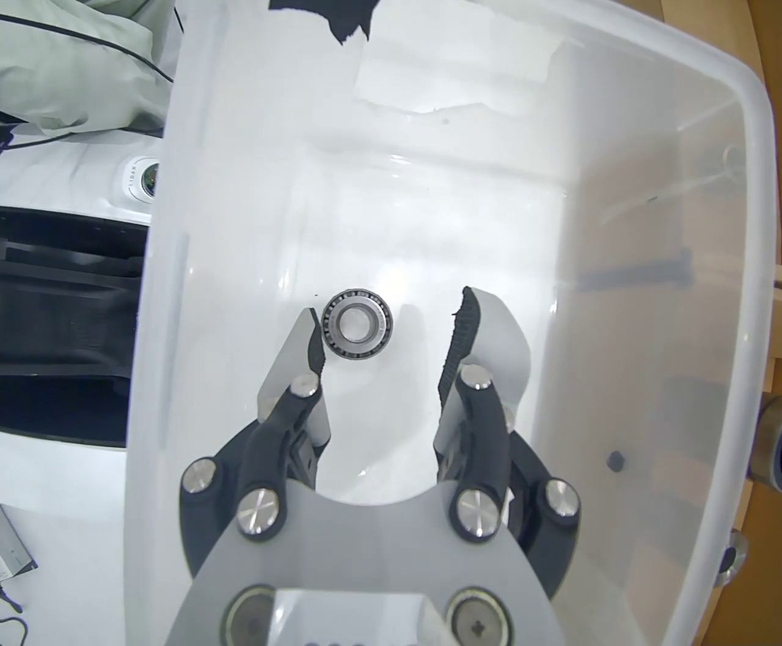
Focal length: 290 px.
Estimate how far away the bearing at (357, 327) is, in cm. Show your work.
Actual size ≈ 3.8 cm
Endpoints: (357, 289), (357, 360)
Size in pixels = 360 − 289 = 71 px
Distance from the camera = focal length × actual size ÷ size in pixels = 290 × 3.8 ÷ 71 = 15.5 cm
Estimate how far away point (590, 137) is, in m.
0.13
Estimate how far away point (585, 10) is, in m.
0.08
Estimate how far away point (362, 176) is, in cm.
16.9
